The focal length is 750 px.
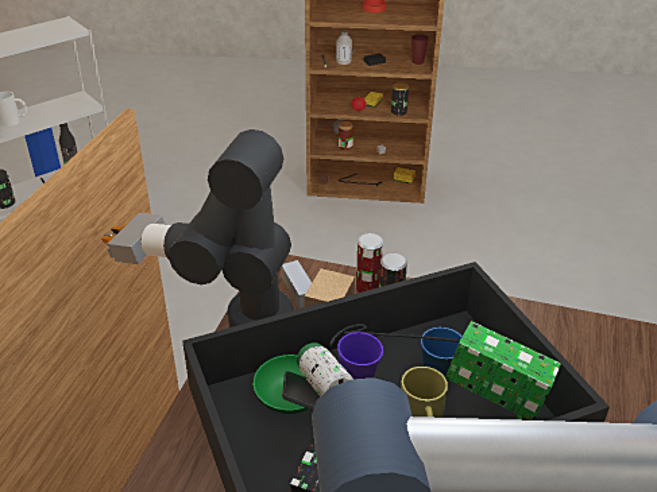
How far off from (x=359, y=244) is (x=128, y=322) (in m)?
0.618

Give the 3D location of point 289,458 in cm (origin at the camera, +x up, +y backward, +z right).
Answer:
(-36.0, -127.3, -6.7)

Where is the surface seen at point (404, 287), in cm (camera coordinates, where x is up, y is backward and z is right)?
(-8.1, -145.6, 14.5)

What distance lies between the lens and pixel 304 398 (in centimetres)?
123.5

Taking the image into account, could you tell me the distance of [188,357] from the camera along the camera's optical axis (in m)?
1.300

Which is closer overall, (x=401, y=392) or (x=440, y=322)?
(x=401, y=392)

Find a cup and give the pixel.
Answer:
[439,349]

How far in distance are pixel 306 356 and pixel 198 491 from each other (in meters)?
0.285

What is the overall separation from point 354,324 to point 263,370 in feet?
0.652

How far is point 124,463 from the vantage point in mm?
1895

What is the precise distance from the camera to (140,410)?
193.2 centimetres

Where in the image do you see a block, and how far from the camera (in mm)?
(296, 281), 1588 mm

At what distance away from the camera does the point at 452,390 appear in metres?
1.399

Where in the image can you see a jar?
(321, 368)

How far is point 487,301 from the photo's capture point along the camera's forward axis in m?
1.479

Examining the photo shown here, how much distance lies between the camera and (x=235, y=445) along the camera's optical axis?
50.89 inches

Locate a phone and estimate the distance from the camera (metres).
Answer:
(298,391), 1.261 metres

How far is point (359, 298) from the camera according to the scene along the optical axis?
56.08 inches

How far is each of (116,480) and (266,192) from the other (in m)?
0.961
